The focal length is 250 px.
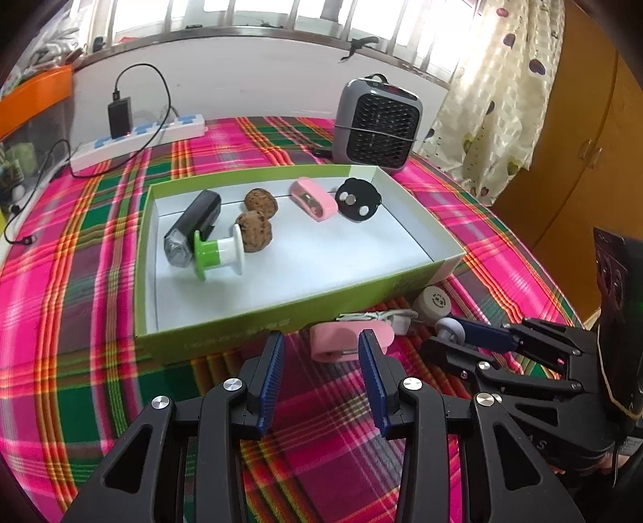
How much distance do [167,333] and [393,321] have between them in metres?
0.132

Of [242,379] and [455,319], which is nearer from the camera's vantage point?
[242,379]

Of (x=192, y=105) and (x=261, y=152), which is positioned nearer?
(x=261, y=152)

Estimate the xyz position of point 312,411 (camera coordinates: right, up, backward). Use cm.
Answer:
(-0.4, -7.5, -12.0)

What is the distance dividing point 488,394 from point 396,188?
22.3 centimetres

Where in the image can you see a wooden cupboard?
(583,141)

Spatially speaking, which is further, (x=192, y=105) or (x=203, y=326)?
(x=192, y=105)

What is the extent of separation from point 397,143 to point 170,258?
0.989ft

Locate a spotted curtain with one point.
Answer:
(502, 101)

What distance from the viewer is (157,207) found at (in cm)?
18.1

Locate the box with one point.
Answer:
(281, 314)

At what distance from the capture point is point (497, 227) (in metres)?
0.331

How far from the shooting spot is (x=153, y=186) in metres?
0.166

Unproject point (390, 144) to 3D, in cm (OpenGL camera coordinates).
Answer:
(9.3, 17.2, -28.8)

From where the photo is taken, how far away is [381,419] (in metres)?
0.069

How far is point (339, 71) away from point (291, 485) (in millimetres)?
704

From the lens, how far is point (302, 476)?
94mm

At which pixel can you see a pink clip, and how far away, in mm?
[342, 342], 130 mm

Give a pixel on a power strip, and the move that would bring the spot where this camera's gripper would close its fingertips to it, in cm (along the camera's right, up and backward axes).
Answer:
[141, 139], offset (-28.3, 24.6, -14.0)

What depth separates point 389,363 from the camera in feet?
0.299

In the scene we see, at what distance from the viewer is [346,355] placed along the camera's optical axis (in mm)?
135

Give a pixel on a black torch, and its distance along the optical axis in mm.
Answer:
[193,225], 153 mm

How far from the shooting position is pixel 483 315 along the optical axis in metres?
0.194
